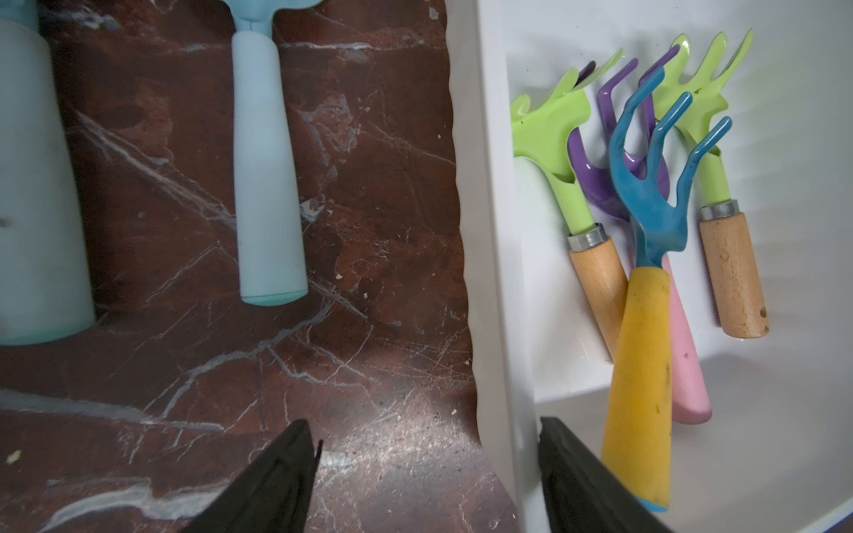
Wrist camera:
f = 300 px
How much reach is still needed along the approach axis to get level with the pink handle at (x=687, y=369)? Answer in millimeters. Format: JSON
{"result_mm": 71}

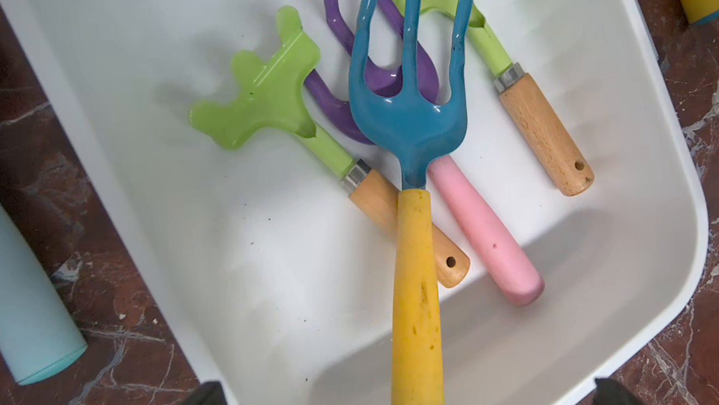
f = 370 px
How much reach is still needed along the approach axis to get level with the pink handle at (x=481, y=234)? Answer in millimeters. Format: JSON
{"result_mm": 121}

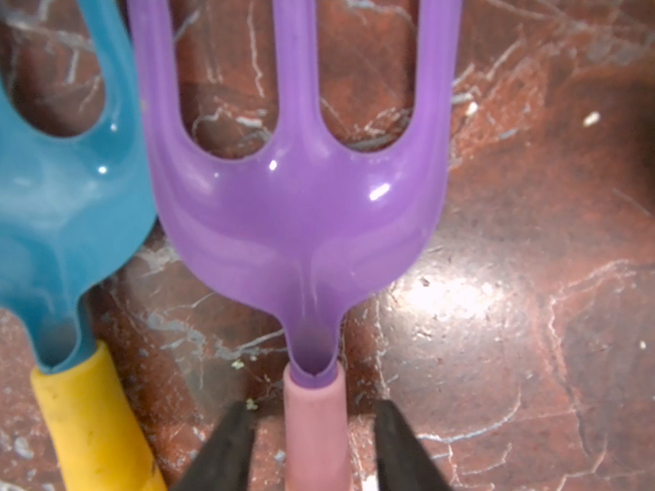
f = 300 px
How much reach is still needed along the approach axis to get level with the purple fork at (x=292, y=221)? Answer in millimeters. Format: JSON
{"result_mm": 5}

